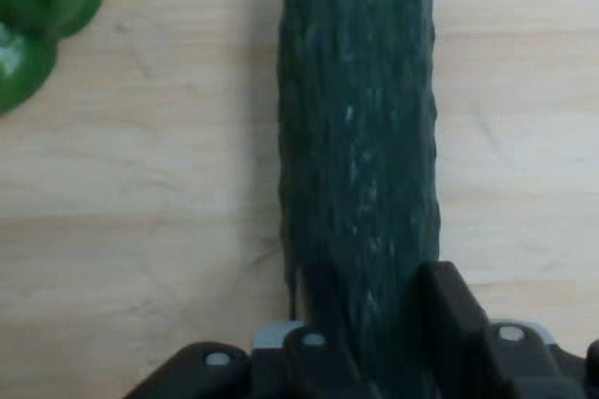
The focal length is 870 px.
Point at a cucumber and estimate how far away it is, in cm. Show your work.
Location: (357, 105)
Endpoints: (281, 161), (435, 154)
Apparent size = √((435 − 281)² + (161 − 154)²) = 154 px
Actual size ≈ 3.5 cm
Depth = focal length × actual size / apparent size = 870 × 3.5 / 154 = 19.8 cm
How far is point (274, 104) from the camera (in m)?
0.249
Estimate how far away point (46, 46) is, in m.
0.234
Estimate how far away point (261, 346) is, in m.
0.161
